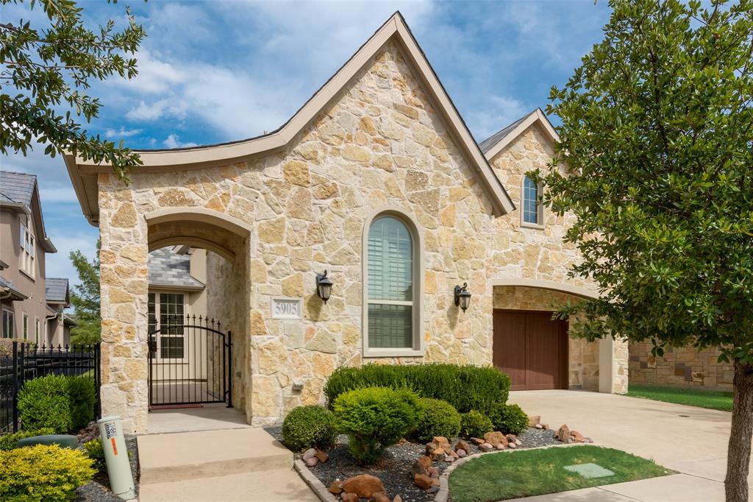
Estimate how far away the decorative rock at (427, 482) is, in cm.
660.9
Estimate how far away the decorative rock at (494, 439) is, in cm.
887.5
